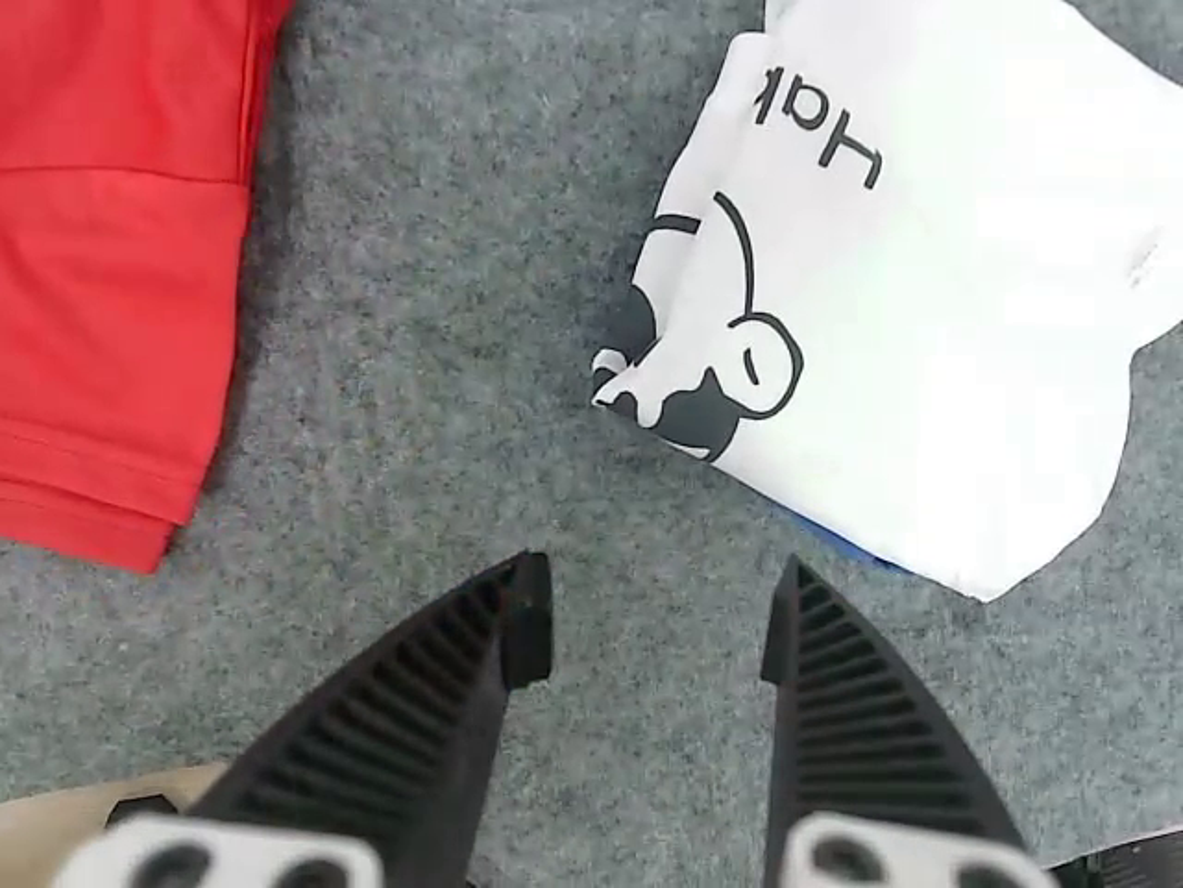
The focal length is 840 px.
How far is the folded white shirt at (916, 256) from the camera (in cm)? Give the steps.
Real size ≈ 14.0 cm
Opposite edges: (679, 154), (1137, 351)
Size in pixels = √((1137 - 679)² + (351 - 154)²) = 499 px
Depth = focal length × real size / size in pixels = 840 × 14.0 / 499 = 23.6 cm
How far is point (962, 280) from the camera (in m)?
0.226
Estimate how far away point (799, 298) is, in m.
0.220
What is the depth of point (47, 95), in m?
0.221
